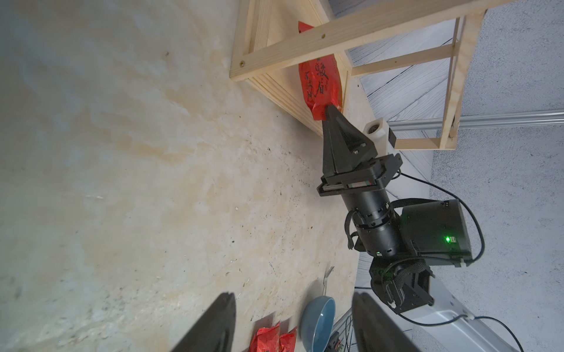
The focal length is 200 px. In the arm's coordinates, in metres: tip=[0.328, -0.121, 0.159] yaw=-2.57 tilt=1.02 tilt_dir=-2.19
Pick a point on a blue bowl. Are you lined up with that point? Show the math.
Blue bowl: at (318, 316)
Spot straight below the gripper: (152, 233)
Error right in the image ~ 0.269 m
Error up in the image ~ -0.244 m
Image right, in the arm's axes = (cos(yaw), sin(yaw)) = (cos(-2.57), sin(-2.57)) = (-0.841, -0.541)
Image up, in the arm's axes = (-sin(yaw), cos(yaw)) = (0.541, -0.841)
Move = error right * image right + error up * image up = 0.269 * (-0.841, -0.541) + (-0.244) * (0.541, -0.841) = (-0.358, 0.060) m
New position = tip + move = (0.328, -0.121) + (-0.358, 0.060) = (-0.030, -0.061) m
Distance to move = sqrt((-0.358)**2 + 0.060**2) = 0.363 m
Lined up (within 0.02 m)? 0.363 >= 0.02, so no
